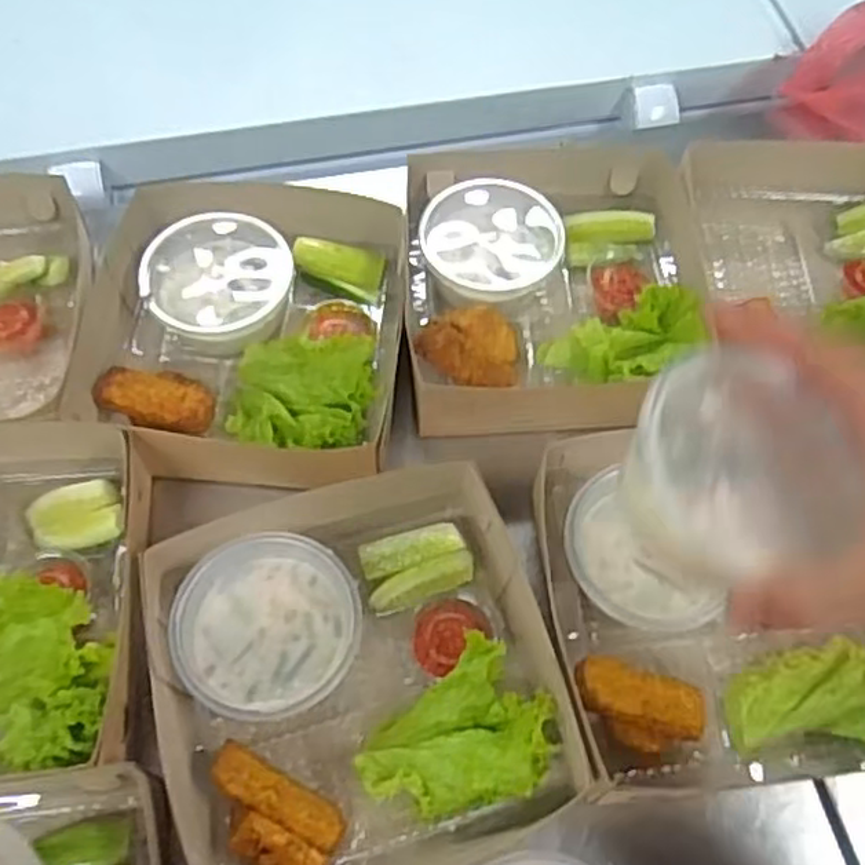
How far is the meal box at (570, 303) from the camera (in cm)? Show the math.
Opposite edges: (405, 288), (705, 288)
True span ≈ 22.0 cm
Span in the image = 705 - 405 = 300 px
Focal length ≈ 870 px
Distance = focal length · true span / span in the image = 870 · 22.0 / 300 = 63.8 cm
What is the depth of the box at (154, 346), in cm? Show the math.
Opposite edges: (76, 344), (400, 344)
True span ≈ 22.9 cm
Span in the image = 400 - 76 = 324 px
Distance = focal length · true span / span in the image = 870 · 22.9 / 324 = 61.5 cm
